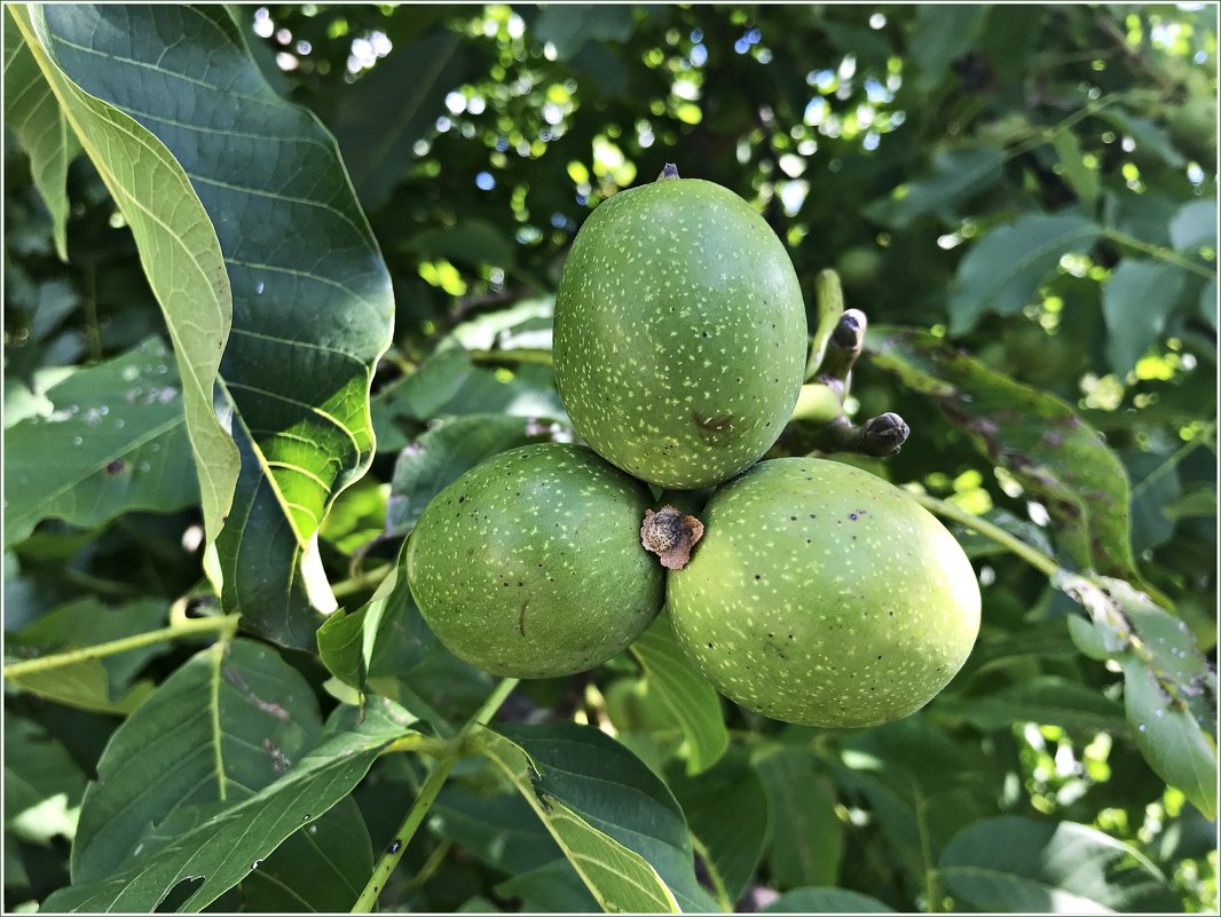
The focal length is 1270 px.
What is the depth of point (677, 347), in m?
0.20
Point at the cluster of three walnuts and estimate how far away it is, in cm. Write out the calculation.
Position in the image: (680, 428)
Edges: (558, 292), (871, 721)
Size in pixels = sqrt((871 - 558)^2 + (721 - 292)^2) = 531 px
True size ≈ 8.6 cm
Distance from the camera = focal length * true size / size in pixels = 1270 * 8.6 / 531 = 20.6 cm
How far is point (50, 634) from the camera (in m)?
0.29
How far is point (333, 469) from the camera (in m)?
0.22
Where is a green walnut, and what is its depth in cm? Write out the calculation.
Position in the image: (678, 332)
Edges: (668, 166), (687, 489)
Size in pixels = sqrt((687 - 668)^2 + (489 - 166)^2) = 324 px
True size ≈ 5.2 cm
Distance from the camera = focal length * true size / size in pixels = 1270 * 5.2 / 324 = 20.4 cm
